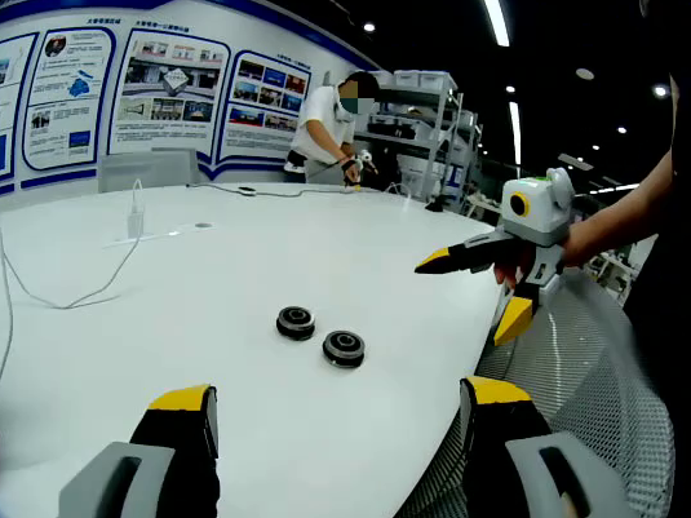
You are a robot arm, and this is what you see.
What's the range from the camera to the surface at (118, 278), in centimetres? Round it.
30
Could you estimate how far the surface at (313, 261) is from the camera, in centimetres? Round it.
50
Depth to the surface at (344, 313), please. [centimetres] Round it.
36
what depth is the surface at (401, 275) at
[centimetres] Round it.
52
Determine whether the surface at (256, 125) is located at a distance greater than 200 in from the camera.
No.
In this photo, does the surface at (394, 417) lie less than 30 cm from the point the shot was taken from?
Yes.
